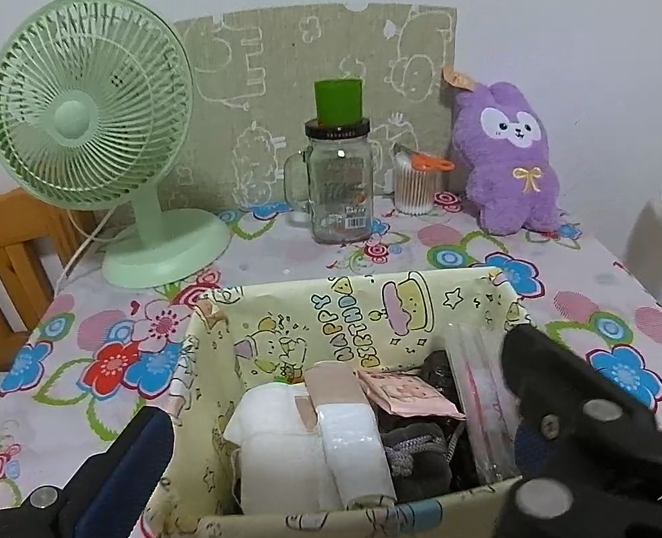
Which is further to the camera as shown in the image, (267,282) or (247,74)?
(247,74)

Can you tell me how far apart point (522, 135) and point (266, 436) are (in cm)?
47.0

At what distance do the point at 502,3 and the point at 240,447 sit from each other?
618 millimetres

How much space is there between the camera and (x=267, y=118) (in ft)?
1.758

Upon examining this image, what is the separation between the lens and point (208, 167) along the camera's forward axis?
56.3cm

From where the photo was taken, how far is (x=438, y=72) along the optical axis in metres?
0.519

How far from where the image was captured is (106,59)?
0.891 ft

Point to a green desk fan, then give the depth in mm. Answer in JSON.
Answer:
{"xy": [102, 139], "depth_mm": 308}

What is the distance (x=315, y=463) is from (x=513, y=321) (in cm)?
13.6

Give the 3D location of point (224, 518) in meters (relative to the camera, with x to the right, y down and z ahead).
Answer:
(-0.040, 0.091, 0.128)

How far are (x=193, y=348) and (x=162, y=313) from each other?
207mm

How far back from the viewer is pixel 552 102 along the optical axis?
54.8cm

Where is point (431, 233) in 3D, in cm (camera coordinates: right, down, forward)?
(12.3, -4.4, 49.6)

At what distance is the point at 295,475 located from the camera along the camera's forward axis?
0.588 ft

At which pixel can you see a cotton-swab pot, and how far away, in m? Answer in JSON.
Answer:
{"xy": [415, 182], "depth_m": 0.516}

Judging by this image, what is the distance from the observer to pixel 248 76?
0.502 meters

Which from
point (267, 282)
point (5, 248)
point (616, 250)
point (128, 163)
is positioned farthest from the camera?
point (616, 250)

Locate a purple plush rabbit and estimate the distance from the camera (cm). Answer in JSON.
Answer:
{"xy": [510, 159], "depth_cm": 46.7}

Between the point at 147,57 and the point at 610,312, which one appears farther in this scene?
the point at 610,312

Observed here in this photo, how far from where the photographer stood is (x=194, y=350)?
8.25 inches
